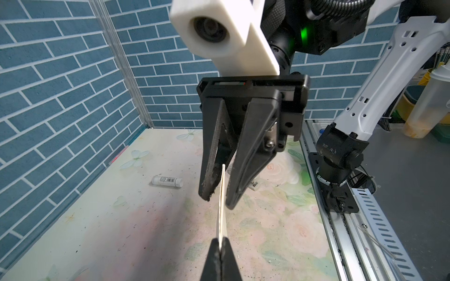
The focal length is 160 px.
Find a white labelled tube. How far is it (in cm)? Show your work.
Pixel: (167, 181)
Endpoints: (151, 179), (183, 183)
Apparent span = sqrt((183 - 151)^2 + (183 - 179)^2) = 32 px
True span ≈ 10.6 cm
Distance from the camera = focal length * true span / apparent span = 160 * 10.6 / 32 = 53.0 cm
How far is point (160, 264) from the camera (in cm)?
34.1
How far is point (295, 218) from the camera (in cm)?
38.2
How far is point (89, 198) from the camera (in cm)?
50.2
